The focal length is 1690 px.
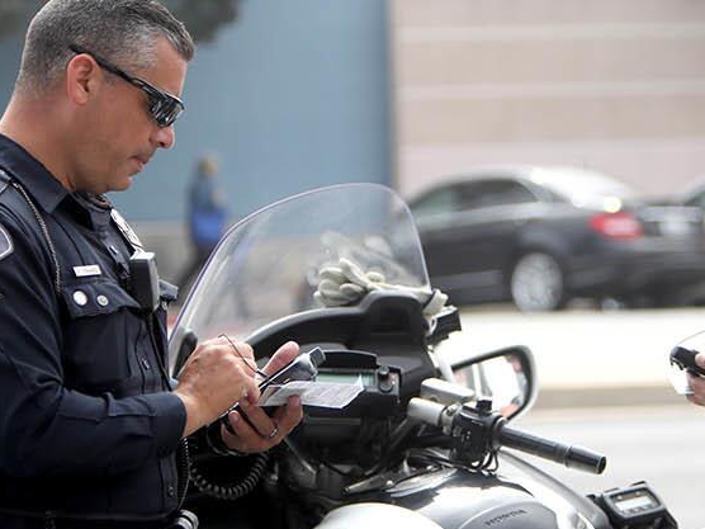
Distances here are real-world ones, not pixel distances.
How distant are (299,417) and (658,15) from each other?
22.9 metres

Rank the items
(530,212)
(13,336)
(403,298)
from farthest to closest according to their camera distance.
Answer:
(530,212) > (403,298) > (13,336)

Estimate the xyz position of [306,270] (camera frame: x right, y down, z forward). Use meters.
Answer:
(-0.10, 0.01, 3.56)

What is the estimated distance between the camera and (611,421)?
10484 mm

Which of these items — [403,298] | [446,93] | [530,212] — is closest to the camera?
[403,298]

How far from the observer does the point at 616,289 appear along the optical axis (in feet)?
52.8

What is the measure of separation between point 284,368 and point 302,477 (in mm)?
365

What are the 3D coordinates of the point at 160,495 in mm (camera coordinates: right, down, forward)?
(-328, 394, 2896)

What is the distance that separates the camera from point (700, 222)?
15.9 metres

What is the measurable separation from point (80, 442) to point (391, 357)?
944 mm

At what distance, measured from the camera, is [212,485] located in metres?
3.33

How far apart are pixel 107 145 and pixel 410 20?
72.5ft

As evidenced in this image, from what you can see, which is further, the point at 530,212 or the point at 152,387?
the point at 530,212

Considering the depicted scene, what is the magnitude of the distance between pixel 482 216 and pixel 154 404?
14.6 meters

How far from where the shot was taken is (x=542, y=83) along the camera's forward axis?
25.1 m

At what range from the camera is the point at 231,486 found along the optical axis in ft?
10.9

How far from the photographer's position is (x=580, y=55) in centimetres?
2513

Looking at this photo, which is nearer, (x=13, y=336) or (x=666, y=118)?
(x=13, y=336)

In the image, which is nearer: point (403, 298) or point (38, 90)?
point (38, 90)

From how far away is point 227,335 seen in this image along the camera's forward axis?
3.40 metres

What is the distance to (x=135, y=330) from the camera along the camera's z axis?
291 cm

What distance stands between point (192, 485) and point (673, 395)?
321 inches

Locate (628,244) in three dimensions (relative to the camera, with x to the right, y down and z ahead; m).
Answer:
(2.60, -0.19, 15.86)
